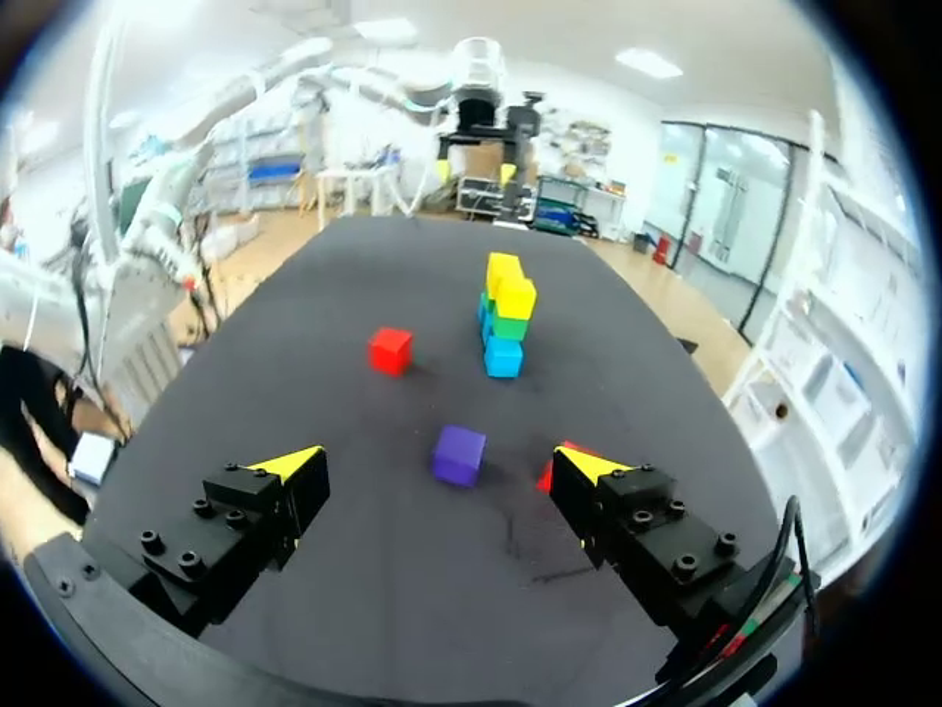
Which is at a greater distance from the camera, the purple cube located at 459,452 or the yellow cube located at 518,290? the yellow cube
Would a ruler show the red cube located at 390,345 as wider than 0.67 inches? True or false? true
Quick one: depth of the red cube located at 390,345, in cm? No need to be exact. 28 centimeters
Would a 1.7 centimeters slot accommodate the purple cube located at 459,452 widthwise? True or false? false
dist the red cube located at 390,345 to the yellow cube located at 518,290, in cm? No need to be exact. 13 centimeters
